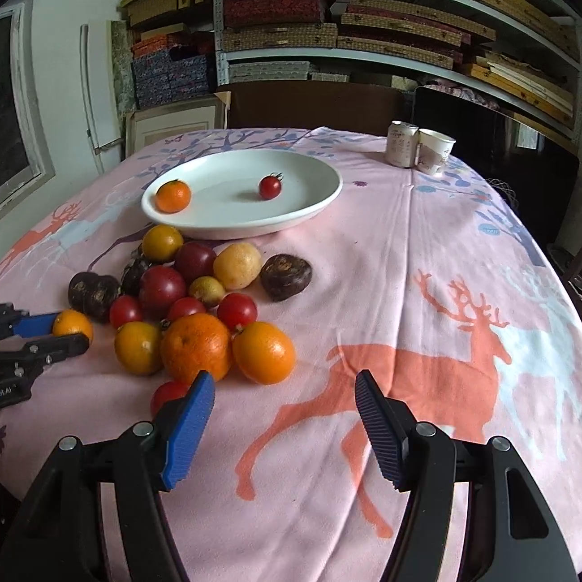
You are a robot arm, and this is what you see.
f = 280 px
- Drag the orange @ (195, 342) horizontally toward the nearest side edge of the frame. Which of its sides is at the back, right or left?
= right
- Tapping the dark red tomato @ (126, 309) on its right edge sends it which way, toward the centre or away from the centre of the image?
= away from the centre
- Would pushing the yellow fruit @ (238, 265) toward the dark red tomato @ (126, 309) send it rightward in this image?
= no
